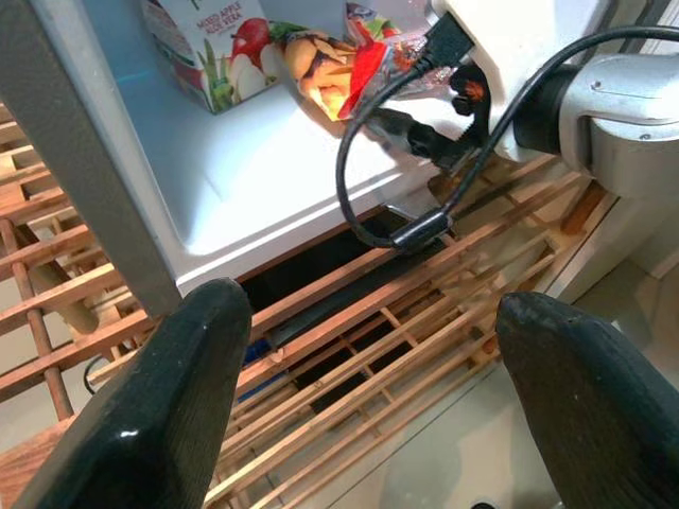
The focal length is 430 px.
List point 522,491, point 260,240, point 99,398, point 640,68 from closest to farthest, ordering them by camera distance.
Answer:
point 99,398 → point 640,68 → point 260,240 → point 522,491

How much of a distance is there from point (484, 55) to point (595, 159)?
7.4 cm

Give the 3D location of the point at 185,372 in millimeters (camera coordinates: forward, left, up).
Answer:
(63, 23, -17)

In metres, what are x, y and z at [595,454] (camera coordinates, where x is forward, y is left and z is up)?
(0.069, -0.041, -0.032)

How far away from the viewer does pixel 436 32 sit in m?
0.204

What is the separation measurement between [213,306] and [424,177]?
27.4 centimetres

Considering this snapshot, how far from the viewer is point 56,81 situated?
0.146m

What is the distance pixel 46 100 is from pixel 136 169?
0.150ft

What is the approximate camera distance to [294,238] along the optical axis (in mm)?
289

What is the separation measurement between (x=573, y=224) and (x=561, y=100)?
1.414 feet

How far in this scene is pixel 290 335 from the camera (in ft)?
0.916

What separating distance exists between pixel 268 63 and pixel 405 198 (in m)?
0.150

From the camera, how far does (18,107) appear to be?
14.5cm

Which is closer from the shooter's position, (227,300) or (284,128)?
(227,300)

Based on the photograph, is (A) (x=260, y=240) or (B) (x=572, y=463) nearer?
(B) (x=572, y=463)

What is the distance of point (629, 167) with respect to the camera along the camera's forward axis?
0.631 feet

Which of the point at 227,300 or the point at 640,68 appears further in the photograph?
the point at 640,68

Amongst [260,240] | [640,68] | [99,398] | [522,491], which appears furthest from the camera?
[522,491]

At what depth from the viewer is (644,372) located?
63 millimetres

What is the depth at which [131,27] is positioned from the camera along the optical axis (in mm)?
312

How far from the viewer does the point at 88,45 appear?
146 mm

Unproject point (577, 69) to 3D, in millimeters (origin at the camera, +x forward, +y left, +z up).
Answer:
(205, -112, 90)

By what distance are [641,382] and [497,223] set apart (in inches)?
11.06
